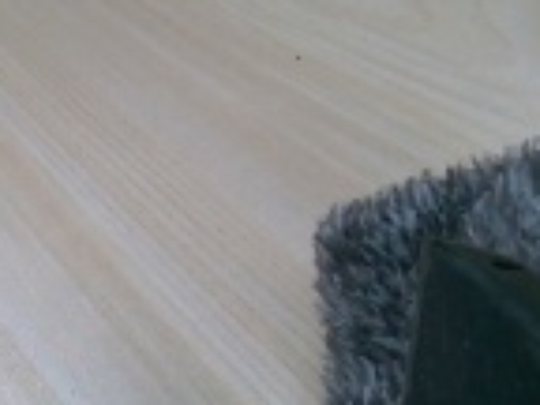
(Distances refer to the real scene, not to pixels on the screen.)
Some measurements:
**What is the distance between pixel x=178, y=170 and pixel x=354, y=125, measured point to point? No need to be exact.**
I'd say 43 mm.

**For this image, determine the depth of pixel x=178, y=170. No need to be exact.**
Looks like 200 mm.

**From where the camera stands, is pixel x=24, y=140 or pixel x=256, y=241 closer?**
pixel x=256, y=241

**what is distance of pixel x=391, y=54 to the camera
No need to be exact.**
Depth: 210 mm.

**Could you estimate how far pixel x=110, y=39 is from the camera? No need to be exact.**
Maybe 233 mm.

